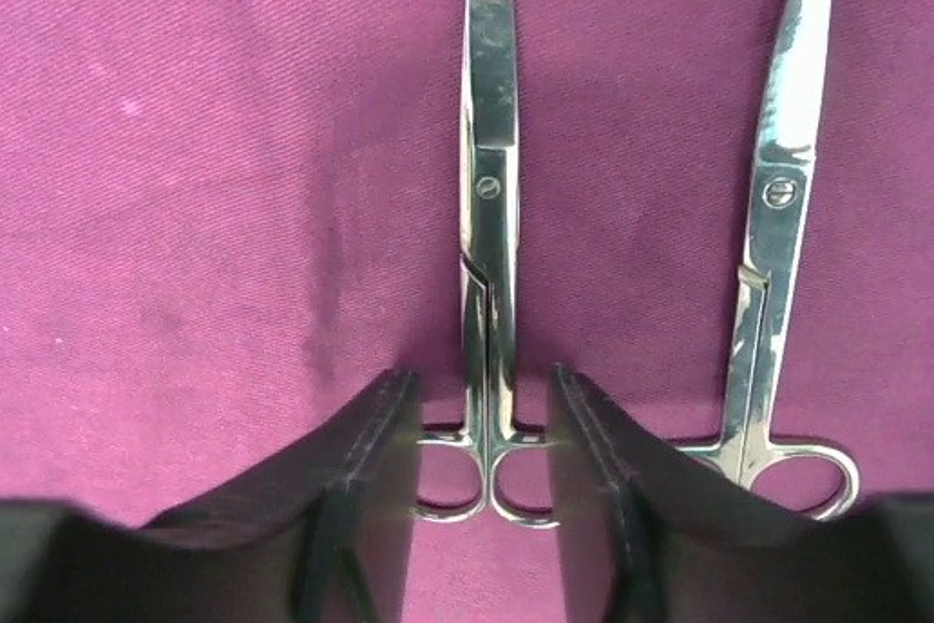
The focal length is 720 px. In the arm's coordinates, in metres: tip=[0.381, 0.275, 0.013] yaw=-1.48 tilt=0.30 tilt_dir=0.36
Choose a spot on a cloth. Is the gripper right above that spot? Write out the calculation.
Cloth: pixel (185, 71)
Going straight down, the gripper lands at: (471, 377)
Error right in the image ~ -0.047 m
Error up in the image ~ 0.064 m
Image right, in the arm's axes = (cos(yaw), sin(yaw)) = (cos(-1.48), sin(-1.48)) = (0.091, -0.996)
Image up, in the arm's axes = (-sin(yaw), cos(yaw)) = (0.996, 0.091)
Move = error right * image right + error up * image up = -0.047 * (0.091, -0.996) + 0.064 * (0.996, 0.091) = (0.059, 0.053) m
Target = tip + move = (0.381, 0.275) + (0.059, 0.053) = (0.440, 0.328) m
Length of the move = sqrt(0.059**2 + 0.053**2) = 0.079 m
Lined up (within 0.02 m)? 0.079 >= 0.02, so no
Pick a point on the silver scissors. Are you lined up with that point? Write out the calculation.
Silver scissors: pixel (744, 451)
Going straight down, the gripper lands at: (471, 377)
Error right in the image ~ 0.060 m
Error up in the image ~ -0.016 m
Image right, in the arm's axes = (cos(yaw), sin(yaw)) = (cos(-1.48), sin(-1.48)) = (0.091, -0.996)
Image up, in the arm's axes = (-sin(yaw), cos(yaw)) = (0.996, 0.091)
Move = error right * image right + error up * image up = 0.060 * (0.091, -0.996) + (-0.016) * (0.996, 0.091) = (-0.010, -0.061) m
Target = tip + move = (0.381, 0.275) + (-0.010, -0.061) = (0.371, 0.214) m
Length of the move = sqrt((-0.010)**2 + (-0.061)**2) = 0.062 m
Lined up (within 0.02 m)? 0.062 >= 0.02, so no
